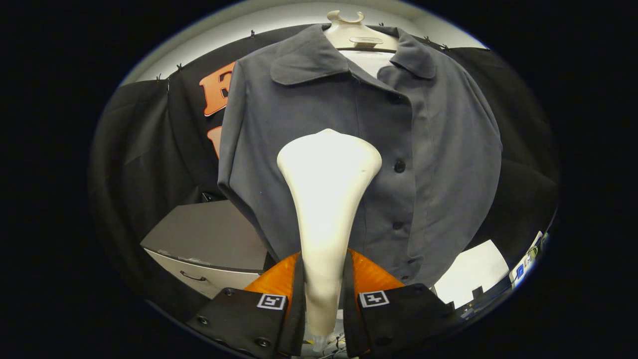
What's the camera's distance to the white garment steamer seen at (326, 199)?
The white garment steamer seen at (326, 199) sits about 122 mm away.
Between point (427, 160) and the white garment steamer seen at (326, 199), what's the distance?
156 mm
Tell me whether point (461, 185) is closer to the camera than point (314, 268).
No.
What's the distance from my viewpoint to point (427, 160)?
Point (427, 160) sits about 181 mm away.
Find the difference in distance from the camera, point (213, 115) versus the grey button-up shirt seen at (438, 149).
That's about 504 mm.
